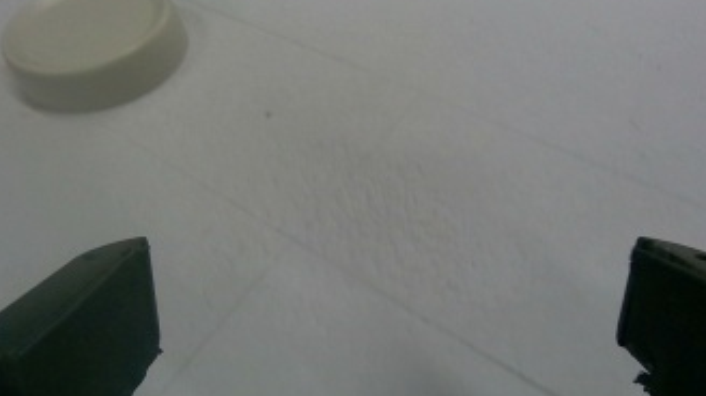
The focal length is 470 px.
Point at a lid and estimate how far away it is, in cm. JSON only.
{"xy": [93, 41], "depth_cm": 21.3}
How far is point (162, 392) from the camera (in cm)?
14.5
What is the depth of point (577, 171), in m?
0.183
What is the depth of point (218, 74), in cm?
22.5
